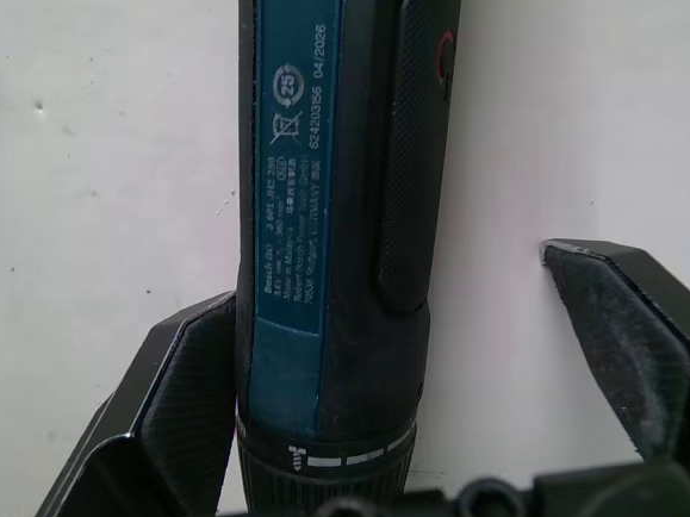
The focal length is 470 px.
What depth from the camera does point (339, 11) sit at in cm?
6.4

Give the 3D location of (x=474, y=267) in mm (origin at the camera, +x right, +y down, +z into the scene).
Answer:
(29, 2, 103)

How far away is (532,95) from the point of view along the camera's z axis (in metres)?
0.094

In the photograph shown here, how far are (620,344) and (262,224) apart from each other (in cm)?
6.0

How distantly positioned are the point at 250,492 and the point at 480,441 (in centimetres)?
5.4

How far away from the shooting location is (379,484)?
0.087 metres

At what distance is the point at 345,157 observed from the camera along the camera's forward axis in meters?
0.068

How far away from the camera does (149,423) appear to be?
0.209 ft

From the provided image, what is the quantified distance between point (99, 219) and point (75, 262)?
0.045ft

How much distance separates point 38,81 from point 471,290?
0.114 meters

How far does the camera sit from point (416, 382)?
3.50 inches

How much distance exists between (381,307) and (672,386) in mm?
43

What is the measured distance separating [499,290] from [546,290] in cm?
1.0

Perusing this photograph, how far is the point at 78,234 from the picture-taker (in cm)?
11.9

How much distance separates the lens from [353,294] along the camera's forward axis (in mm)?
74

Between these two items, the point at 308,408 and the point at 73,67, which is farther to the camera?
the point at 73,67

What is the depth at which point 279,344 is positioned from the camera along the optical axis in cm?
7.8

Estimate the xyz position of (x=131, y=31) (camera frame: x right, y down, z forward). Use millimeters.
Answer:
(-48, -52, 106)

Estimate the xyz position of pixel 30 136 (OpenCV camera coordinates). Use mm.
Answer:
(-78, -30, 116)

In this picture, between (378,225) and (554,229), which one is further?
(554,229)

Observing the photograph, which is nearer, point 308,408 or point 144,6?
point 308,408
